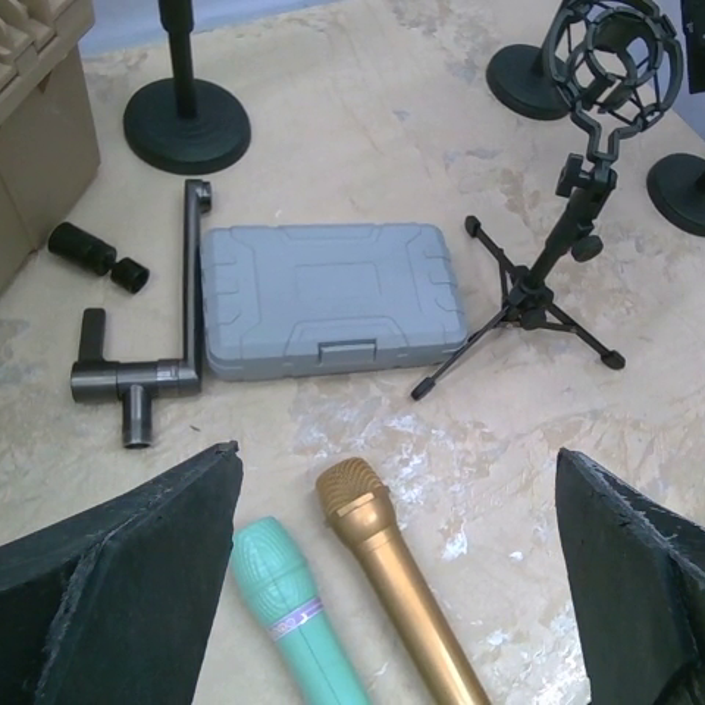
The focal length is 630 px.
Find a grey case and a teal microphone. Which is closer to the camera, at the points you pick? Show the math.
Grey case: pixel (329, 297), depth ≈ 47.9 cm
Teal microphone: pixel (273, 579), depth ≈ 38.5 cm
Depths: 38.5 < 47.9
Closer: teal microphone
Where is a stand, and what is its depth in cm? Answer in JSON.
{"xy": [187, 121], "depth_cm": 56.2}
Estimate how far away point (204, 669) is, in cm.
39.2
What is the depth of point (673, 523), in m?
0.10
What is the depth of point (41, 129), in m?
0.42
